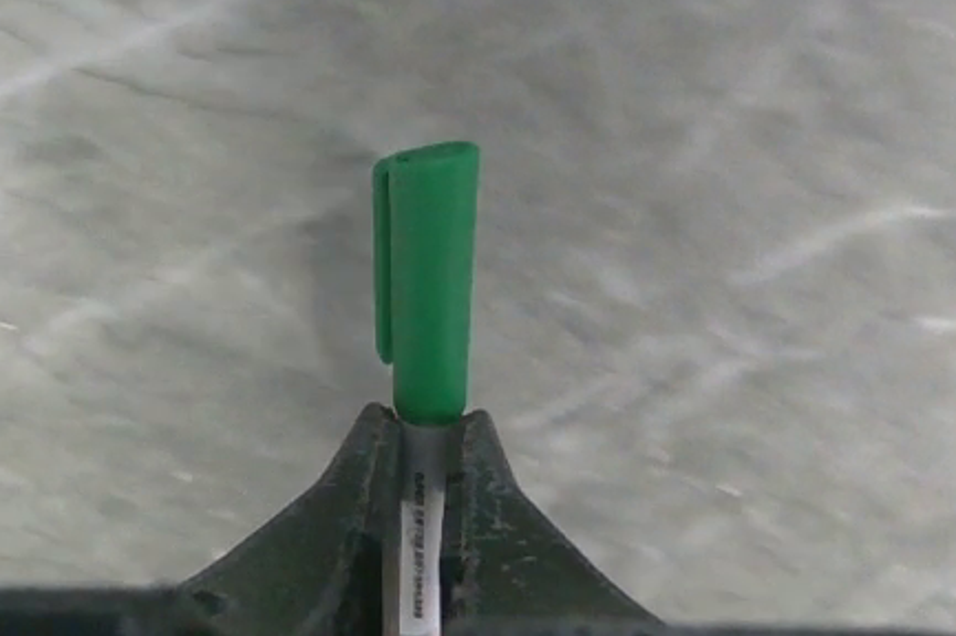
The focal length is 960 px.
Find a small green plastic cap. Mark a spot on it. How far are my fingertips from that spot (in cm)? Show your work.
Where the fingertips would meet: at (435, 418), depth ≈ 14.9 cm
Small green plastic cap: at (420, 177), depth ≈ 12.0 cm
Ahead = object depth - fingertip depth = 12.0 - 14.9 = -2.9 cm
Right of the fingertips ≈ -0.1 cm
Down from the fingertips ≈ -3.4 cm
Total distance = sqrt(ahead^2 + right^2 + down^2) = sqrt((-2.9)^2 + (-0.1)^2 + (-3.4)^2) = 4.5 cm
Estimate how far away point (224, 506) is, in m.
0.181
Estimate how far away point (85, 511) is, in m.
0.171
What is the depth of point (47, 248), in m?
0.147
